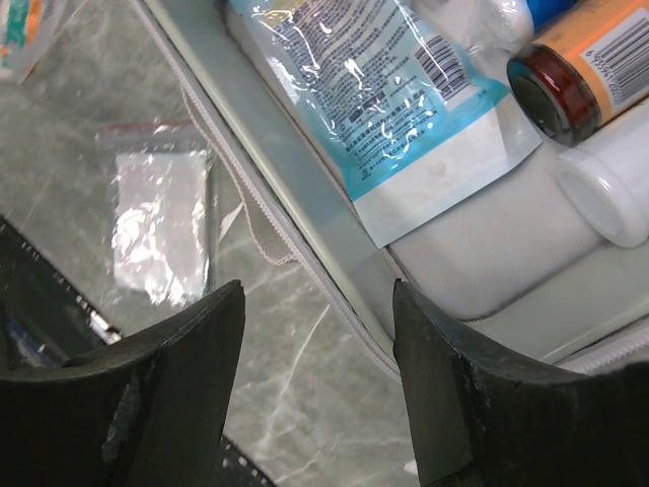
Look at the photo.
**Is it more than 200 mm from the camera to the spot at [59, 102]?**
yes

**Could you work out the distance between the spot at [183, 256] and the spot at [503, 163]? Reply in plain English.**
The distance is about 192 mm.

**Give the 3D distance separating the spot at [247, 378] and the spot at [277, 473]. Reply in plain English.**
My estimate is 62 mm.

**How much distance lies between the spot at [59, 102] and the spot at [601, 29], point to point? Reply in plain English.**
Best guess: 323 mm.

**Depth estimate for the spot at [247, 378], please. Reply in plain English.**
I'd say 250 mm.

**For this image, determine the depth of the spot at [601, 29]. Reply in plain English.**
Maybe 143 mm.

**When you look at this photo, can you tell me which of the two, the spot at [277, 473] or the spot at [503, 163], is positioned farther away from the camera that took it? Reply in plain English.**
Looks like the spot at [277, 473].

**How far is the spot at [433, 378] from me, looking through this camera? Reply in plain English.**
The depth is 88 mm.

